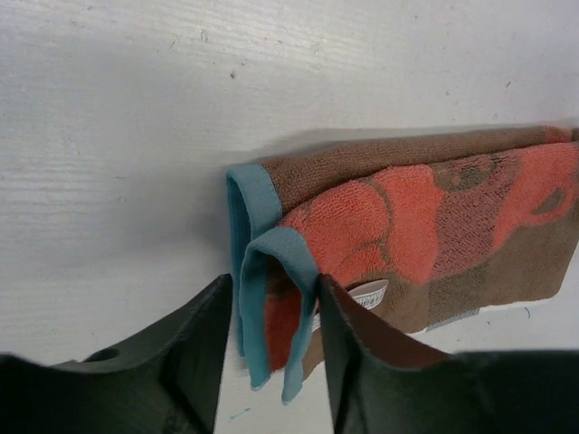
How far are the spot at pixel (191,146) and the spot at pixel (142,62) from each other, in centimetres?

I get 3.7 cm.

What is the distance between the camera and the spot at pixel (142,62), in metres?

It's roughly 0.137 m from the lens.

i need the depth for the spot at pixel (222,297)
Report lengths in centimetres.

Roughly 11.9 cm from the viewpoint.

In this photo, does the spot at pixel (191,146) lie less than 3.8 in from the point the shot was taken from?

no

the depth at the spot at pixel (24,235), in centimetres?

It's about 14.5 cm away.

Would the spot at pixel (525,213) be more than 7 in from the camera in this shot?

yes

